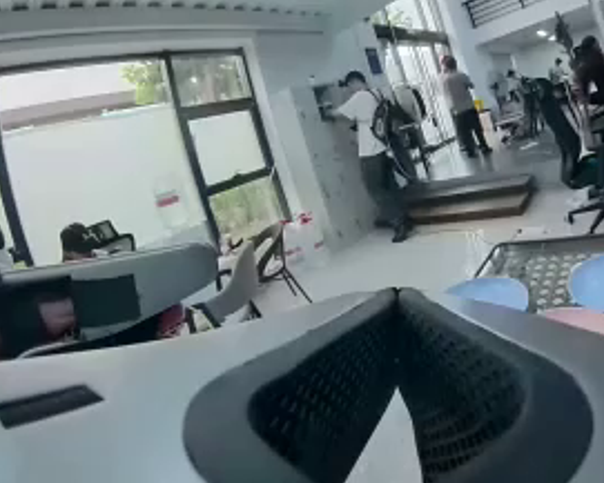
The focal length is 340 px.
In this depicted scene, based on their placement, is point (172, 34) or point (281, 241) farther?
point (172, 34)

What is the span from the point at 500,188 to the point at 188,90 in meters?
3.400

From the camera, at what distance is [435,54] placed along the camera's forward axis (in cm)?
482.7

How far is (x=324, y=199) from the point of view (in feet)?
11.709

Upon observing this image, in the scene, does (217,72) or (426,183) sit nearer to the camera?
(217,72)

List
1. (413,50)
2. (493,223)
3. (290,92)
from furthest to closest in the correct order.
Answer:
1. (413,50)
2. (290,92)
3. (493,223)

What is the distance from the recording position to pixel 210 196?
3.685m

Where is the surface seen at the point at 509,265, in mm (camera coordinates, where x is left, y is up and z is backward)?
(-602, -107, -907)

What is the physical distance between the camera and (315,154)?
11.403 feet

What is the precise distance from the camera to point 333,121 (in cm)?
356.8

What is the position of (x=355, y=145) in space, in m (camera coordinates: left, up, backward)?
(-0.588, 1.081, -3.749)

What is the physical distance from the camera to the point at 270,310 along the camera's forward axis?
296.6 cm

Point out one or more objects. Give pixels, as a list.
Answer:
- pink plate (587,323)

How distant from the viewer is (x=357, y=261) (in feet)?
10.775

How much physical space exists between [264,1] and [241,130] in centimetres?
146.7

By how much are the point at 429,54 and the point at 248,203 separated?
399.6 centimetres

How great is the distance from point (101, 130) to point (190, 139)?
2.863ft

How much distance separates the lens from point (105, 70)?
2.954 m
